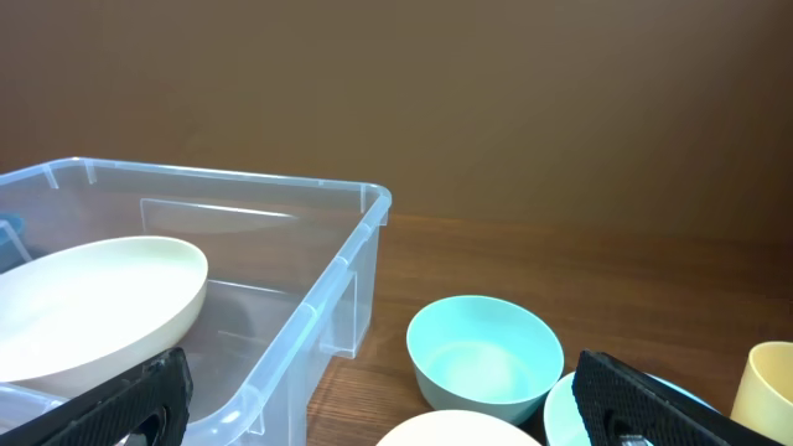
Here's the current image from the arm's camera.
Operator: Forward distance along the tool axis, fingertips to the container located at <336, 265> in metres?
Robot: About 0.143 m.
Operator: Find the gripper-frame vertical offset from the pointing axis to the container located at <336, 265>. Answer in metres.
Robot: You'd move 0.057 m down.
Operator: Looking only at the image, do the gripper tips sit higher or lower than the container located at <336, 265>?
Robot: The gripper tips are lower in the image.
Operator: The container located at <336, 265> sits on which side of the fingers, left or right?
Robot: Easy: left.
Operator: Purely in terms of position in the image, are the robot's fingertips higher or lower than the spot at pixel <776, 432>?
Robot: The robot's fingertips are higher in the image.
